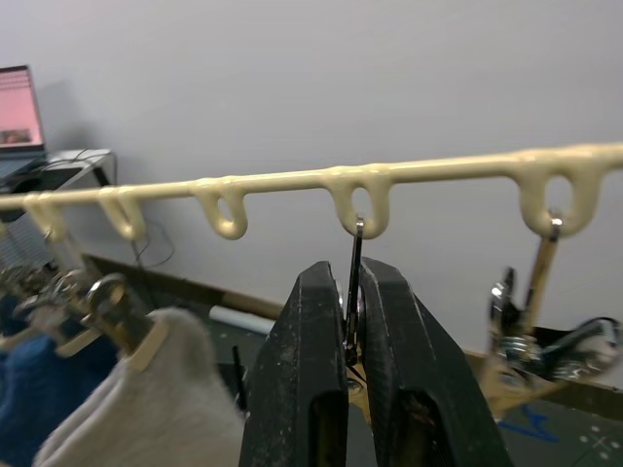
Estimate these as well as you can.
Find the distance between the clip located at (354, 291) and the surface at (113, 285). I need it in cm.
around 9.4 cm

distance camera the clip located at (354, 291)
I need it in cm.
around 9.6 cm

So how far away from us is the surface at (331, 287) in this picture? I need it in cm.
around 8.1 cm

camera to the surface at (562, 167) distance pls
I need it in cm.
around 9.5 cm

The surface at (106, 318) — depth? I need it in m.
around 0.138 m

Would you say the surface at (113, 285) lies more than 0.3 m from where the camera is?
no

